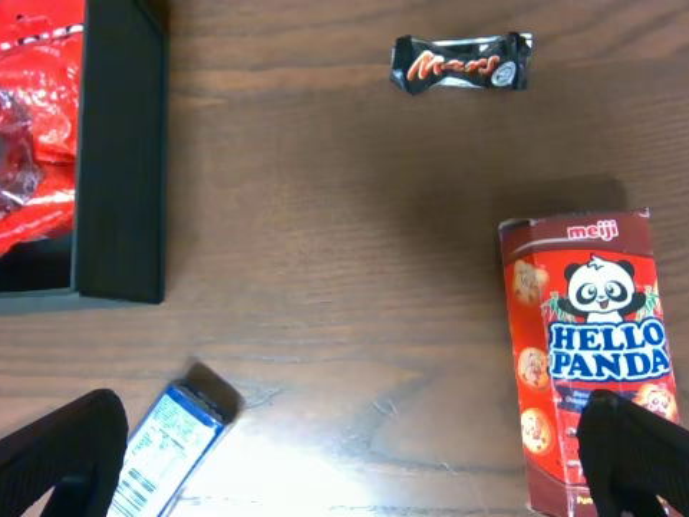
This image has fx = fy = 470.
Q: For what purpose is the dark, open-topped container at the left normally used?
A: Holding or storing items
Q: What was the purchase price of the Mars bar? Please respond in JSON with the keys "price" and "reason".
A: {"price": null, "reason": "The price cannot be determined from the photo."}
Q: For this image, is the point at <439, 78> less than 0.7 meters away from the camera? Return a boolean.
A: true
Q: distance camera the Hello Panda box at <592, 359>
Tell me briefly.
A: Maybe 0.22 meters.
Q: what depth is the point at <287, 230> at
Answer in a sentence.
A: The point at <287, 230> sits about 0.28 meters away.
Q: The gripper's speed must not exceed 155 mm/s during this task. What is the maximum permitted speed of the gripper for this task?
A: The maximum permitted speed of the gripper is 155 mm/s.
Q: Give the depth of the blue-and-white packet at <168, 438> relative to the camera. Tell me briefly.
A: Looks like 0.25 meters.
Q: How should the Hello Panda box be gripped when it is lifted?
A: It should be held gently by its sides so that the carton is not crushed.
